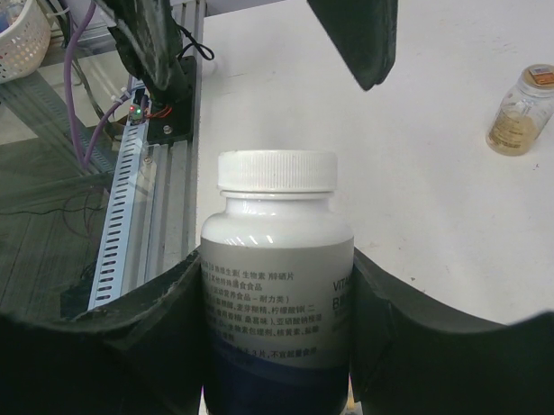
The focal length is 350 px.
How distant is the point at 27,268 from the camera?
4.278 feet

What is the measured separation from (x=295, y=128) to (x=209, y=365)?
0.42 metres

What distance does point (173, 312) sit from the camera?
0.287ft

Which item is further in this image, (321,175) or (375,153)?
(375,153)

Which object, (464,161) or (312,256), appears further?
(464,161)

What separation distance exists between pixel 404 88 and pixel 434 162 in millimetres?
140

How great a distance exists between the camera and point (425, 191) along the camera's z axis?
405 millimetres

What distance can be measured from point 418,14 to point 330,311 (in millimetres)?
651

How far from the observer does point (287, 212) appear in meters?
0.10

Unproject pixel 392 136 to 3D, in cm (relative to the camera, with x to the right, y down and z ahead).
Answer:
(15.2, -9.3, 45.8)

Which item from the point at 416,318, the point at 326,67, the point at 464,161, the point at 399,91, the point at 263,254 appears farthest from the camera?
the point at 326,67

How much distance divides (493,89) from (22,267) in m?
1.55

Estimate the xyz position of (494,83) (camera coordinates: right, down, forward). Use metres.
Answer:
(0.302, -0.173, 0.479)

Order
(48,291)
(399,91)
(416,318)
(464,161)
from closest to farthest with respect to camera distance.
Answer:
(416,318)
(464,161)
(399,91)
(48,291)

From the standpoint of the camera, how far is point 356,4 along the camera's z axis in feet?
0.45

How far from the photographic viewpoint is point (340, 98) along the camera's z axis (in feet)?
1.68

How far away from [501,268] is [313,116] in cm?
30.2

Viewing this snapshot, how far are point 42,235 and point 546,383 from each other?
5.423 ft

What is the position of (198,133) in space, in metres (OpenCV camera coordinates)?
(-0.117, -0.110, 0.525)

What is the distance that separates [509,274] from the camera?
340 millimetres

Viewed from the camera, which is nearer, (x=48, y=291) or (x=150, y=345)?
(x=150, y=345)

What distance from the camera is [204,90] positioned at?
22.64 inches

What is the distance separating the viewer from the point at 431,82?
19.66 inches
